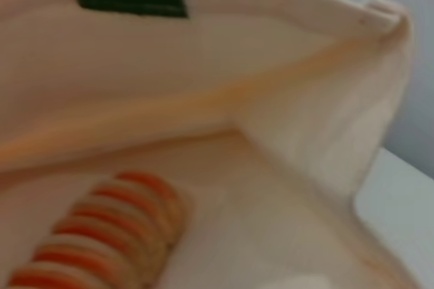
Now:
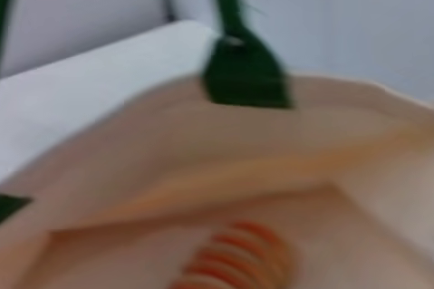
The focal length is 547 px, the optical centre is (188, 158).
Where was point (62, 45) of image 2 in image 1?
out of view
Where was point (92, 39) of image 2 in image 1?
out of view
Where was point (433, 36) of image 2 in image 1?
out of view
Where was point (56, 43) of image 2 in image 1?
out of view
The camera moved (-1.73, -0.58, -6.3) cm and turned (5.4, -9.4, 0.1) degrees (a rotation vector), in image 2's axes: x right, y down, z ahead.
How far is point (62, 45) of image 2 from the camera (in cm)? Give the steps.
In image 1: out of view, so can't triangulate
Depth by eye ≈ 82.3 cm
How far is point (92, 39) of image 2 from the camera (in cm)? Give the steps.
In image 1: out of view, so can't triangulate
Depth by eye ≈ 84.3 cm
